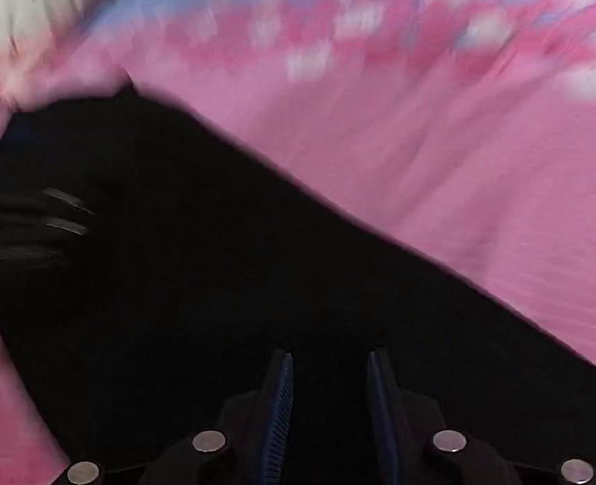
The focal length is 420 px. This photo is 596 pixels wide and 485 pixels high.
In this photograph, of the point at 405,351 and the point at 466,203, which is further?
the point at 466,203

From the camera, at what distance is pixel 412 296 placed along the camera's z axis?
171mm

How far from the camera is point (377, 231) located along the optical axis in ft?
0.670

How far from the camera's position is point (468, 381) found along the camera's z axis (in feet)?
0.463

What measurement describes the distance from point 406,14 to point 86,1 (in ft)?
2.290

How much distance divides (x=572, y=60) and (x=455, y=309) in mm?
190

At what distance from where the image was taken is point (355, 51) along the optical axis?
305 mm

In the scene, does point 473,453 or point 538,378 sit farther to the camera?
point 538,378

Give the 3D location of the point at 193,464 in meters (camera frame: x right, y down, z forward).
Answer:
(-0.021, 0.042, 0.071)

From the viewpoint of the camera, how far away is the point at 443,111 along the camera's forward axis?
0.232m

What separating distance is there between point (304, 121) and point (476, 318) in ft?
0.589

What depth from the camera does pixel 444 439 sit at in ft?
0.247

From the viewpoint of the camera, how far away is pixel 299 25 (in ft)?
1.205

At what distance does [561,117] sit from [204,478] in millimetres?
237

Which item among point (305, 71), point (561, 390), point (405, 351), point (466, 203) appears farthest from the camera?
point (305, 71)

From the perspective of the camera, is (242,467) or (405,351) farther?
(405,351)

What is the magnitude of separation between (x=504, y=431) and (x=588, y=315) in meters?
0.061

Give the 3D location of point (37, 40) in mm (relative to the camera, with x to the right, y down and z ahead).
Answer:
(-511, -390, 632)

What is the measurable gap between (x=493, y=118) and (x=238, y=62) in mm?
250

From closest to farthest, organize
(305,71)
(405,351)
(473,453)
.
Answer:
(473,453), (405,351), (305,71)

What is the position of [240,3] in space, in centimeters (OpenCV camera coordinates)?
(-7.6, -29.8, 46.4)

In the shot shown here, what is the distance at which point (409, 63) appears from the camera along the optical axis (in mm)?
270

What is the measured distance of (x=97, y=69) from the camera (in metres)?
0.575
